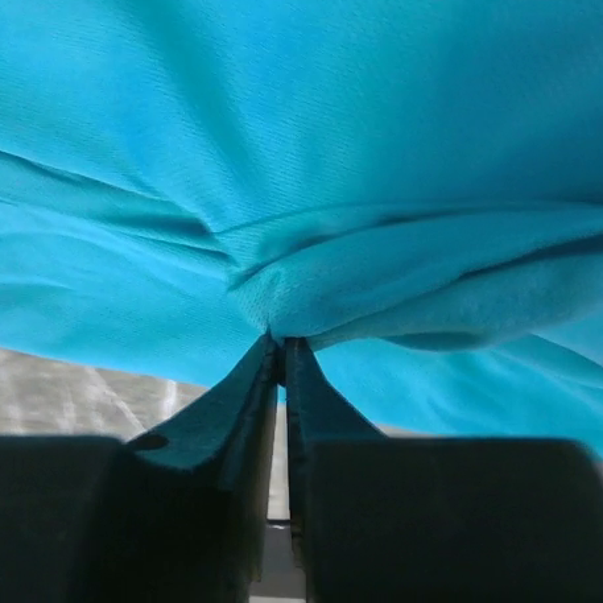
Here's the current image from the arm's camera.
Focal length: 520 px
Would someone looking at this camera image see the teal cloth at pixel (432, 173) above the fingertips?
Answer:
yes
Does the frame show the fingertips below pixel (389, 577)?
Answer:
no
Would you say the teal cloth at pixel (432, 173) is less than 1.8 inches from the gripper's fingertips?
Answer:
no
